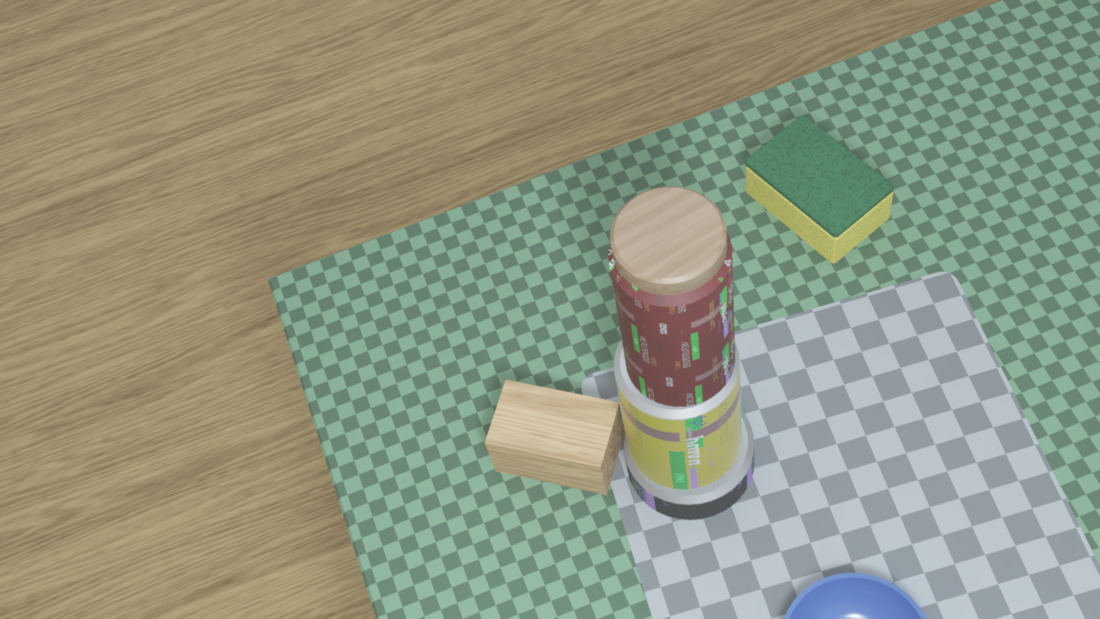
[request] How far is the jar from me, looking through this camera? Reply in plain English.
[reply] The image puts the jar at a depth of 72.6 centimeters.
[request] The jar width? Reply in plain English.
[reply] Side to side, the width of the jar is about 6.2 centimeters.
[request] The sponge at column 818, row 188 — how long is it? Reply in plain English.
[reply] The real-world length of the sponge at column 818, row 188 comes to approximately 9.9 centimeters.
